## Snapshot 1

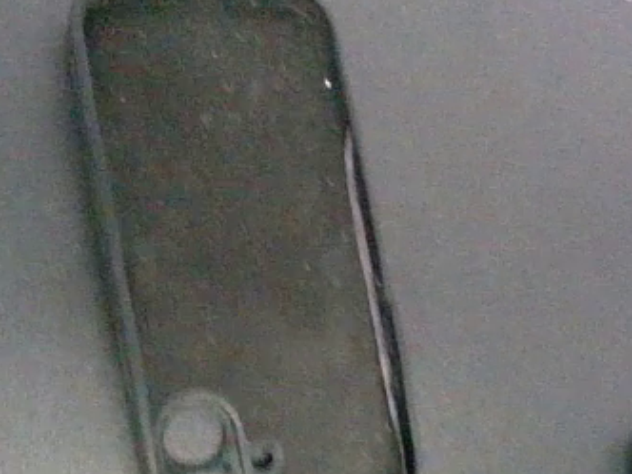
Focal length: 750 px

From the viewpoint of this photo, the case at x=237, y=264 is 200 millimeters away.
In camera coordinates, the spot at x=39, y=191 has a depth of 184 millimeters.
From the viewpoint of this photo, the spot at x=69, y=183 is 188 millimeters away.
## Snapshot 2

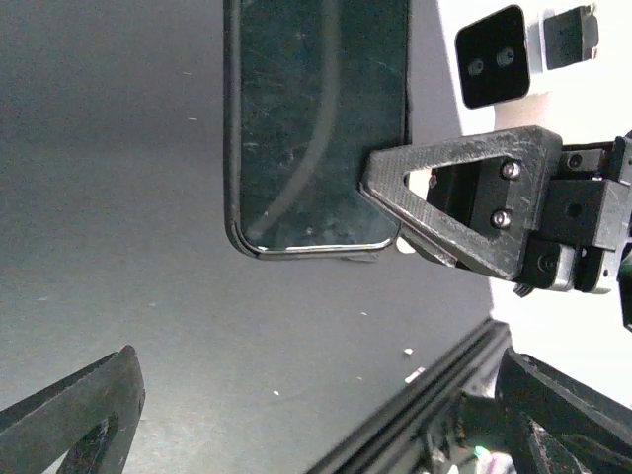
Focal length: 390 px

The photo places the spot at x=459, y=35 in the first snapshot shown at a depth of 251 millimeters.
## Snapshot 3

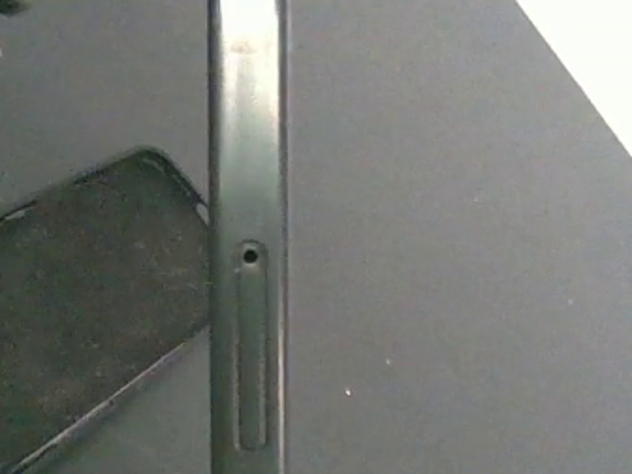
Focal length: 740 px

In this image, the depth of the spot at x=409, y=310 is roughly 359 millimeters.
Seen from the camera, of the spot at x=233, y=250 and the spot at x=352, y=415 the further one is the spot at x=352, y=415.
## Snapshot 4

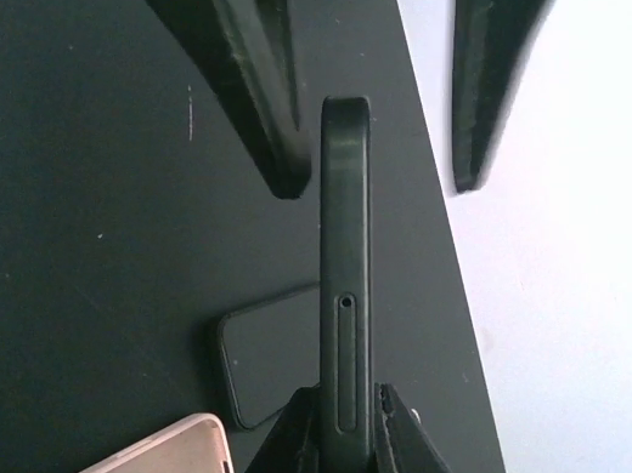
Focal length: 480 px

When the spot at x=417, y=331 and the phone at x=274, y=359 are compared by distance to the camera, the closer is the phone at x=274, y=359.
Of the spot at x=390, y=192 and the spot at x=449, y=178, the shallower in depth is the spot at x=390, y=192.
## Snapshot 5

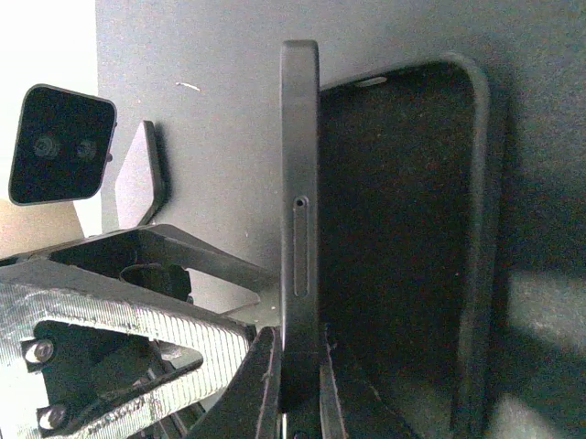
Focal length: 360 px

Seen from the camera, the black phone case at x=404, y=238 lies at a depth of 110 millimeters.
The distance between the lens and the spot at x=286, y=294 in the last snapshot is 71 millimeters.
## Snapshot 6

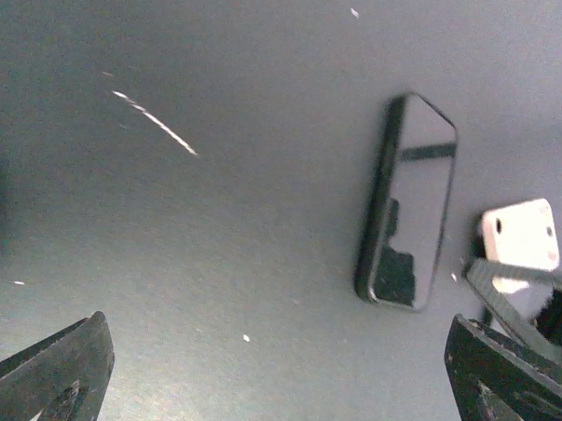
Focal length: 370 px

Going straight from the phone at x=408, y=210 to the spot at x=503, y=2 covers 263 millimeters.
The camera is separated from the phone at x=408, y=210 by 254 millimeters.
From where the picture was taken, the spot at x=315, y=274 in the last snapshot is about 218 millimeters away.
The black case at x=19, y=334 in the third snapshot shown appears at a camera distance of 227 millimeters.
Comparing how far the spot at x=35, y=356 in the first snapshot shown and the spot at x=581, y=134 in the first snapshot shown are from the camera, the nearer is the spot at x=35, y=356 in the first snapshot shown.
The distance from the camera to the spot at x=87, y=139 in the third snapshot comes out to 286 millimeters.
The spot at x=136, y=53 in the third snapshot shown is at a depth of 328 millimeters.
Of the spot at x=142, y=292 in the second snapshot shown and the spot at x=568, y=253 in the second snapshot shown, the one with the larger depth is the spot at x=142, y=292 in the second snapshot shown.
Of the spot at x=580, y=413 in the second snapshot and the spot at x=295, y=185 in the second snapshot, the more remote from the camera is the spot at x=295, y=185 in the second snapshot.
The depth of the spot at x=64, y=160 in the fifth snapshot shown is 138 millimeters.
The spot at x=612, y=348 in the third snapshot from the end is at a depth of 609 millimeters.
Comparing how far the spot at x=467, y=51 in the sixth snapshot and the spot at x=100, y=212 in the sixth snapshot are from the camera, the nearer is the spot at x=100, y=212 in the sixth snapshot.
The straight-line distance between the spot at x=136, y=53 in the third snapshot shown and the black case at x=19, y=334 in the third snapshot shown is 152 millimeters.
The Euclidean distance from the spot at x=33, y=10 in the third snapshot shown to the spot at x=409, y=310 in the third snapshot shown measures 216 millimeters.
